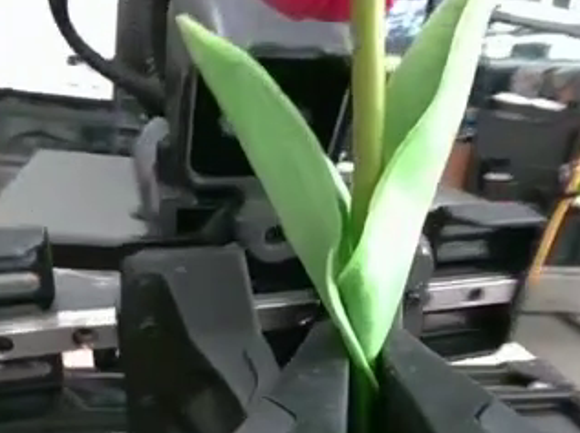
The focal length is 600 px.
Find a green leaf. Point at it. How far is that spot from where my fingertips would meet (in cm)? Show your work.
Where the fingertips would meet: pixel (374, 349), depth ≈ 10.9 cm
Green leaf: pixel (372, 278), depth ≈ 9.4 cm
Forward = object depth − fingertip depth = 9.4 − 10.9 = -1.5 cm
Right of the fingertips ≈ -0.2 cm
Down from the fingertips ≈ -1.4 cm
Distance = √(forward² + right² + down²) = √((-1.5)² + (-0.2)² + (-1.4)²) = 2.1 cm
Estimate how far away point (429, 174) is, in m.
0.100
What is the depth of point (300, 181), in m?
0.099
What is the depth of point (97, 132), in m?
2.872
